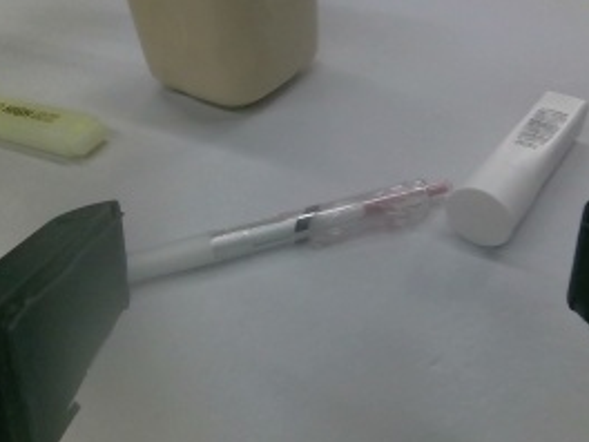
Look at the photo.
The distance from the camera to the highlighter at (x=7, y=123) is two hundred forty-two millimetres.
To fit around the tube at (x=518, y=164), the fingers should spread twenty-three millimetres.
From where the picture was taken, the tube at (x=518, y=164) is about one hundred seventy-nine millimetres away.
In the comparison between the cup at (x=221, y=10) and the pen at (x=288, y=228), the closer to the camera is the pen.
